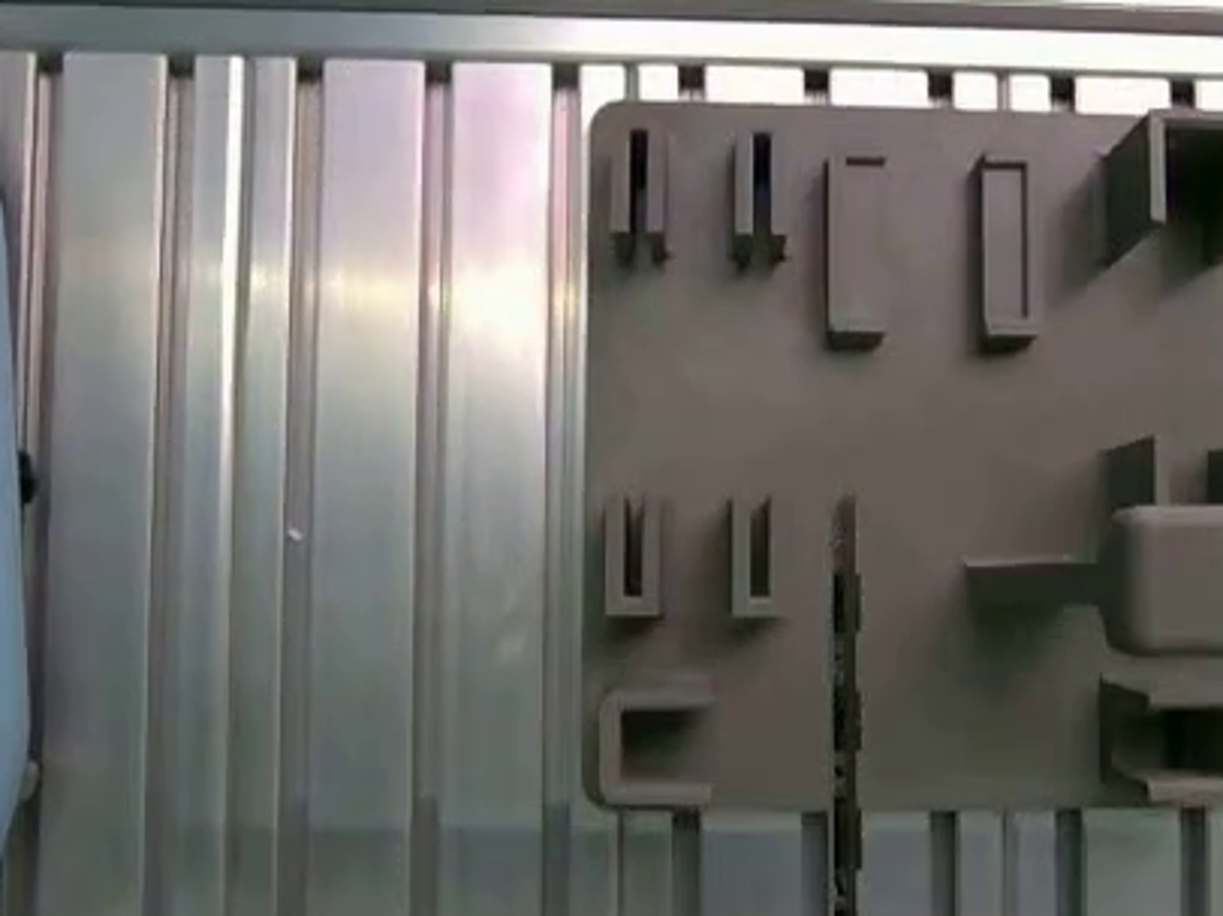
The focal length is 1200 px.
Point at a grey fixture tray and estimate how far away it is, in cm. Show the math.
Position in the image: (971, 323)
Endpoints: (933, 808), (939, 112)
Apparent span = √((939 - 933)² + (808 - 112)²) = 696 px
Physical span ≈ 21.6 cm
Depth = focal length × physical span / apparent span = 1200 × 21.6 / 696 = 37.2 cm
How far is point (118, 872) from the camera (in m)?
0.355
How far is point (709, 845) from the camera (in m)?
0.365
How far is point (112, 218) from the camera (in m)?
0.363
